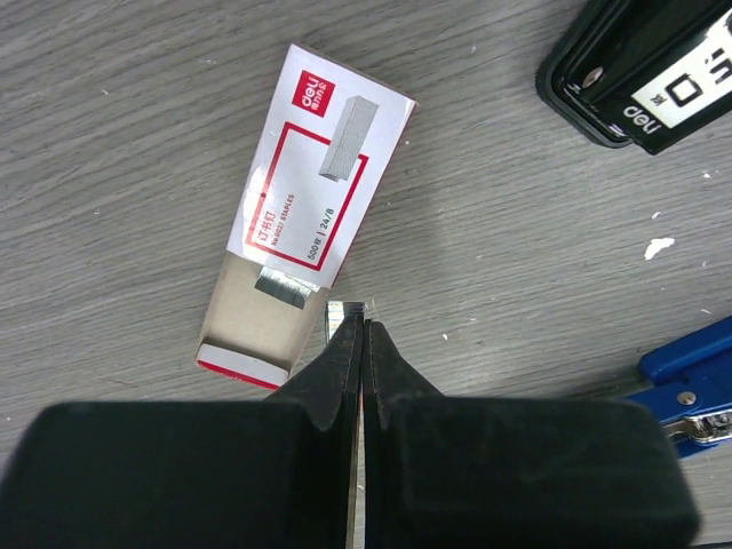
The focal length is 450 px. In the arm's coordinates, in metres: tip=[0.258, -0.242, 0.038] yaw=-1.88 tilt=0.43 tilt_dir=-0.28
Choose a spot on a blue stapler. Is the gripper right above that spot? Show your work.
Blue stapler: at (686, 366)
Where the gripper would land: (361, 292)
Error right in the picture ≈ 0.128 m
Error up in the picture ≈ -0.025 m
Picture right, in the arm's axes = (cos(yaw), sin(yaw)) = (cos(-1.88), sin(-1.88)) = (-0.304, -0.953)
Picture up, in the arm's axes = (-sin(yaw), cos(yaw)) = (0.953, -0.304)
Move = error right × picture right + error up × picture up = 0.128 × (-0.304, -0.953) + (-0.025) × (0.953, -0.304) = (-0.063, -0.114) m
New position = tip + move = (0.258, -0.242) + (-0.063, -0.114) = (0.195, -0.356) m
Distance to move = √((-0.063)² + (-0.114)²) = 0.130 m
Lined up (within 0.02 m)? 0.130 ≥ 0.02, so no
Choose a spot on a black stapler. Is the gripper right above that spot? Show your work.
Black stapler: at (641, 69)
Where the gripper would land: (361, 292)
Error right in the picture ≈ 0.062 m
Error up in the picture ≈ 0.080 m
Picture right, in the arm's axes = (cos(yaw), sin(yaw)) = (cos(-1.88), sin(-1.88)) = (-0.304, -0.953)
Picture up, in the arm's axes = (-sin(yaw), cos(yaw)) = (0.953, -0.304)
Move = error right × picture right + error up × picture up = 0.062 × (-0.304, -0.953) + 0.080 × (0.953, -0.304) = (0.057, -0.083) m
New position = tip + move = (0.258, -0.242) + (0.057, -0.083) = (0.315, -0.325) m
Distance to move = √(0.057² + (-0.083)²) = 0.101 m
Lined up (within 0.02 m)? 0.101 ≥ 0.02, so no
